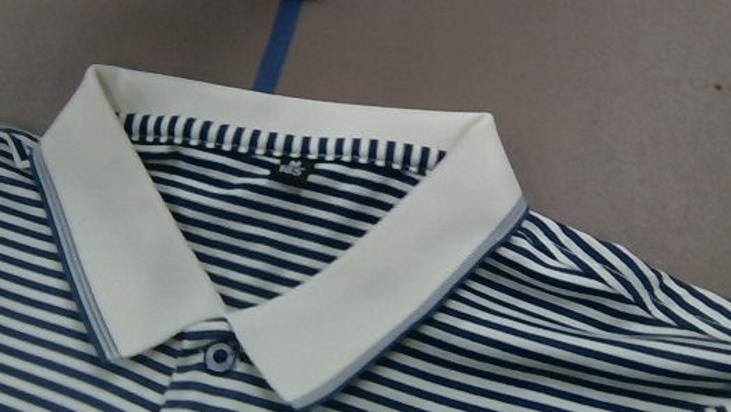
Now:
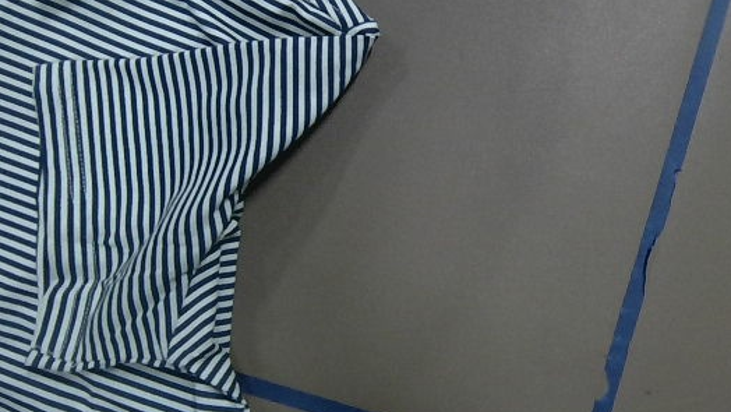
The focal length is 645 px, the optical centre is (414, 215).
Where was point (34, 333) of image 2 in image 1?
out of view
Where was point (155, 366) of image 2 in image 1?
out of view
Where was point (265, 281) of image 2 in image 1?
out of view
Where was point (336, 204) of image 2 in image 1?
out of view
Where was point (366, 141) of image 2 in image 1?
out of view
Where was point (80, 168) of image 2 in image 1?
out of view
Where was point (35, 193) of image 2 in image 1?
out of view
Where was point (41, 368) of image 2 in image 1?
out of view
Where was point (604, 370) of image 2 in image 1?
out of view
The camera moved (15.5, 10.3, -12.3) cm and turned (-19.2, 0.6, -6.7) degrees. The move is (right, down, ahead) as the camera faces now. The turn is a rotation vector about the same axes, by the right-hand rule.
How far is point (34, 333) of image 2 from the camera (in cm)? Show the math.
Match in image 1: out of view, so can't triangulate
Depth ~ 33.6 cm
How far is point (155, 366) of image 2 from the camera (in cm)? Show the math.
Match in image 1: out of view, so can't triangulate
Depth ~ 33.1 cm
